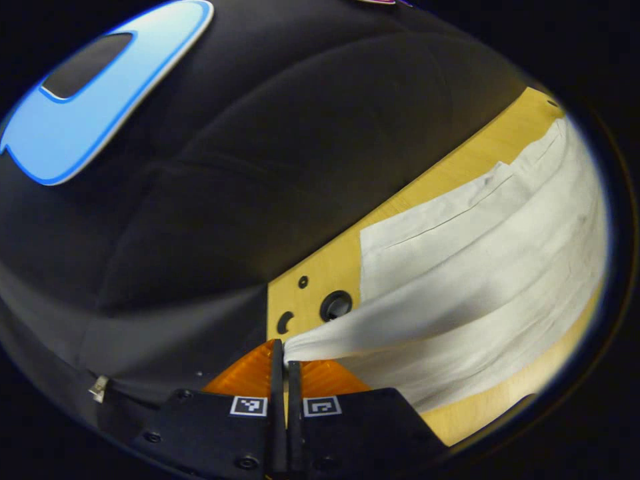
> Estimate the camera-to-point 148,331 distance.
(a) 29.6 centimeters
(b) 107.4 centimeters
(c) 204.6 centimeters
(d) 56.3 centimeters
(a)
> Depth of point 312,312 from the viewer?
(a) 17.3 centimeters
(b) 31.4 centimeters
(b)
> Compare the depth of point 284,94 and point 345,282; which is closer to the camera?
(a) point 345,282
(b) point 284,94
(b)
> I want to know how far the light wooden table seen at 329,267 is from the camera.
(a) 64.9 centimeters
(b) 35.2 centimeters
(b)
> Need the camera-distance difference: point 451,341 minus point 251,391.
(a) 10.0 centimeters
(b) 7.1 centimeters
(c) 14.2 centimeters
(a)
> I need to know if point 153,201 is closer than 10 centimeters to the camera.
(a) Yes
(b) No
(b)
